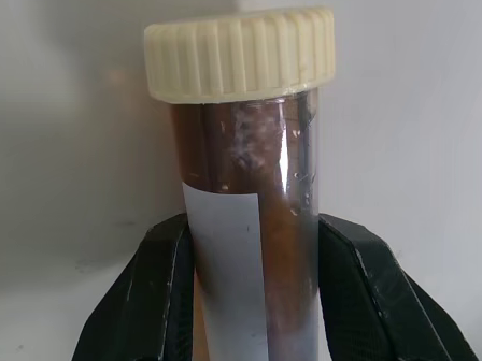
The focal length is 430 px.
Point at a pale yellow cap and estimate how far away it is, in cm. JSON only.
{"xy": [273, 53], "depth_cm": 7.1}
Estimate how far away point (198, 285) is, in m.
0.101
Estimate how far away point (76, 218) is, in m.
0.098
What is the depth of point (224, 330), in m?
0.096
